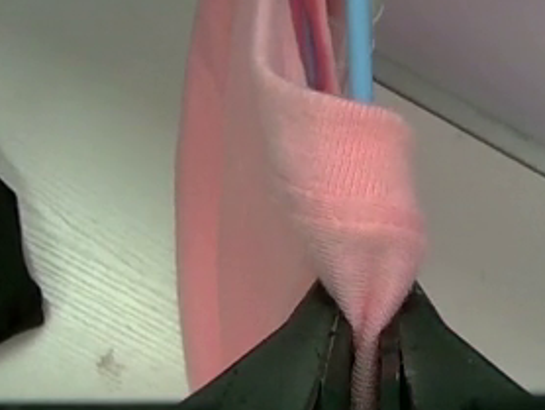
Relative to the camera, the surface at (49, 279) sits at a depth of 19.0 in.
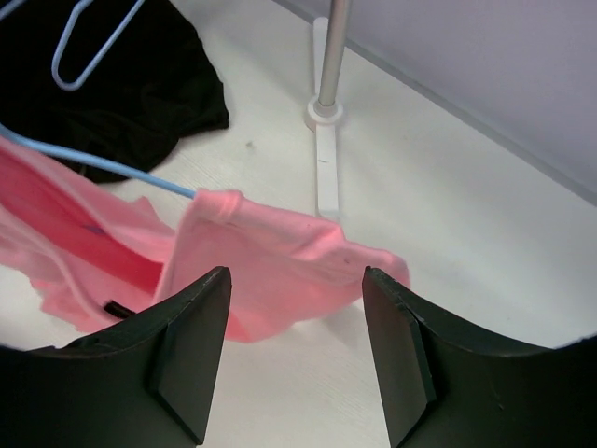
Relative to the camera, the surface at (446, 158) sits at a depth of 22.8 in.
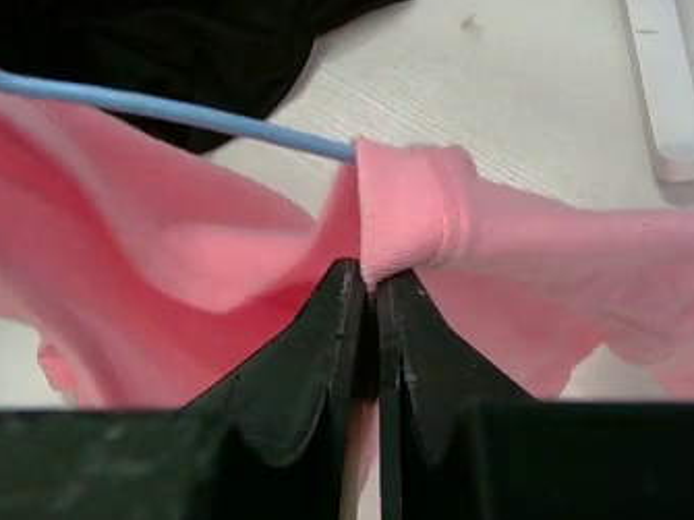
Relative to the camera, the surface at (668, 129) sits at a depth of 18.2 in.
